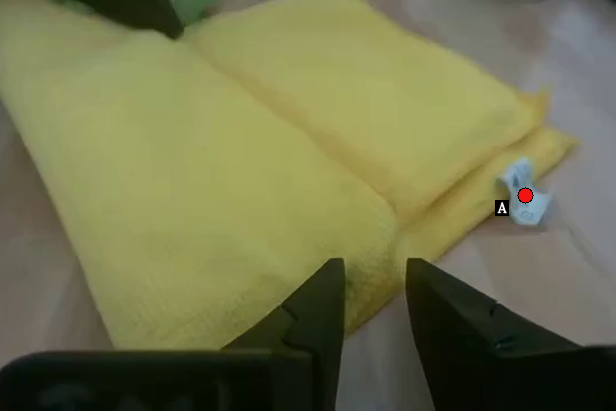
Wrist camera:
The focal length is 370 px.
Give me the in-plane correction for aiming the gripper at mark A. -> Right by 2.4 inches and up by 0.4 inches.
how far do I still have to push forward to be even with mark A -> 1.6 inches.
